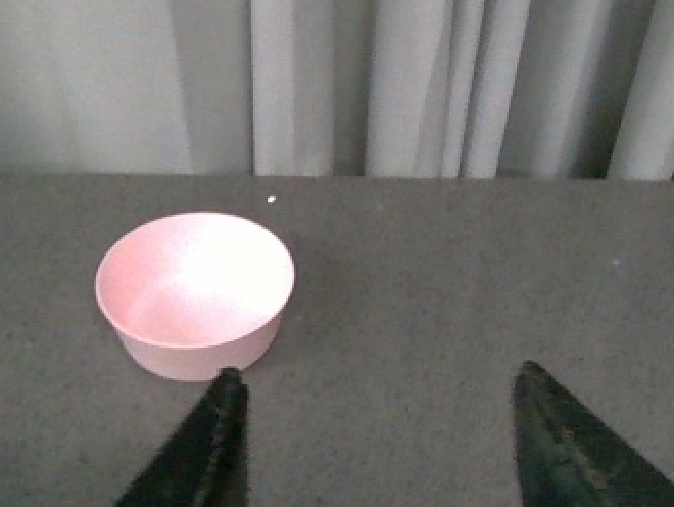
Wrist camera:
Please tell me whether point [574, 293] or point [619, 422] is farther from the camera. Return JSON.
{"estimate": "point [574, 293]"}
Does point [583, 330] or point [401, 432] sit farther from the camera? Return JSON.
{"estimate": "point [583, 330]"}
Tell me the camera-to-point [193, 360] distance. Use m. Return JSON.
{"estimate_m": 0.461}
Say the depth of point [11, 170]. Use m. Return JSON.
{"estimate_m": 0.669}
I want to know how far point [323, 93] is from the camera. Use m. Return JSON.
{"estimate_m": 0.620}
